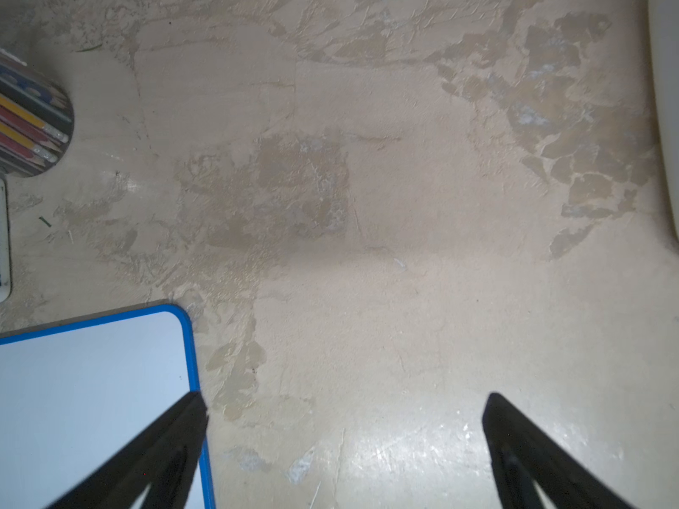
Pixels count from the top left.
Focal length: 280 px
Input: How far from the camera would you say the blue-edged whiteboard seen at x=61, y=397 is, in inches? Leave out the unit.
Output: 9.6
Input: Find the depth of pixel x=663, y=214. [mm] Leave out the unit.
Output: 192
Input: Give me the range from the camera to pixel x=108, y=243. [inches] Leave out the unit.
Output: 9.7
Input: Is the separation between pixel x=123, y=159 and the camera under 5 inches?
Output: nope
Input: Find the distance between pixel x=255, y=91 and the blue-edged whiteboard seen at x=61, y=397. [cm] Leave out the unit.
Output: 28.4
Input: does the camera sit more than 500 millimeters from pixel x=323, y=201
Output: nope
